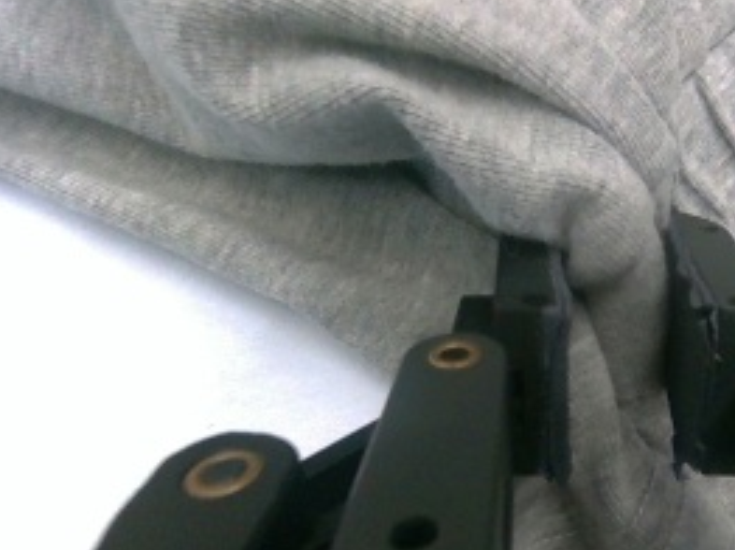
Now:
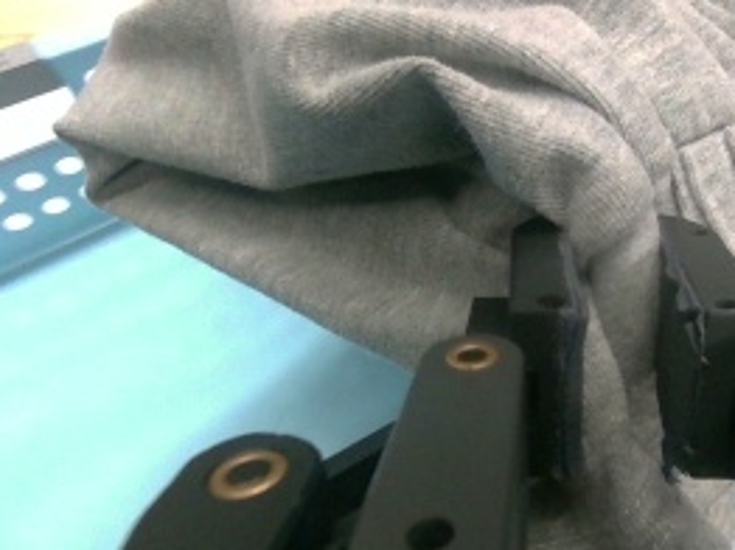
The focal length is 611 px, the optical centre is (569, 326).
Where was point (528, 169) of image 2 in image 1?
moved
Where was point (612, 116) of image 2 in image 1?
moved
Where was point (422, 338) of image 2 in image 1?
moved
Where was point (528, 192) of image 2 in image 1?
moved
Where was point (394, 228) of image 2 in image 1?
moved
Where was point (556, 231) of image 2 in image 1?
moved
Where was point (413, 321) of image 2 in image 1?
moved
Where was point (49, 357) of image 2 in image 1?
out of view
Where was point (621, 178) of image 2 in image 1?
moved
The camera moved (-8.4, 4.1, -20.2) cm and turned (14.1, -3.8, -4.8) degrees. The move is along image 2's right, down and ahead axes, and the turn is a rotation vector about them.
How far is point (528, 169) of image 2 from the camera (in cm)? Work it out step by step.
Same point in image 1: it moved, so can't triangulate
Estimated depth ≈ 9.1 cm
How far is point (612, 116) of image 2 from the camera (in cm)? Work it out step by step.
Same point in image 1: it moved, so can't triangulate
Estimated depth ≈ 9.9 cm
